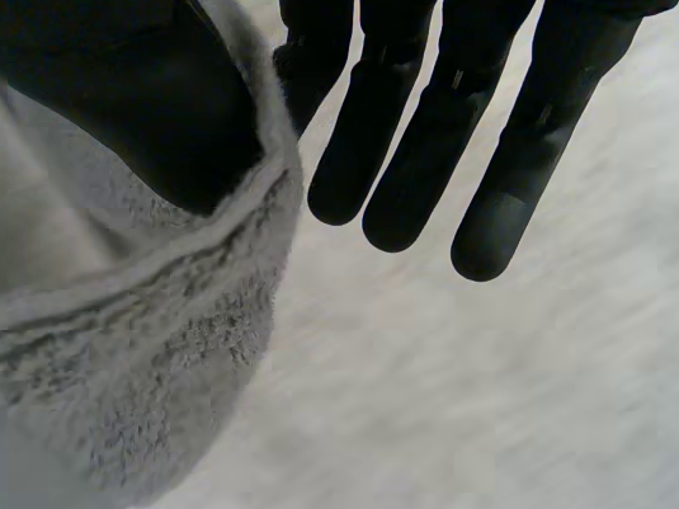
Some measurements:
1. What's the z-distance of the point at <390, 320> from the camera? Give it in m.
0.517 m
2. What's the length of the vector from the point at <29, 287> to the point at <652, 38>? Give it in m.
0.731 m
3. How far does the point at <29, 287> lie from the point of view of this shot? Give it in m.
0.520 m
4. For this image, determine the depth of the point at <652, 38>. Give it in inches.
22.1 in
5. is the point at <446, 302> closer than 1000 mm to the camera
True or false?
True
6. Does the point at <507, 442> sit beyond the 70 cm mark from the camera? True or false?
False
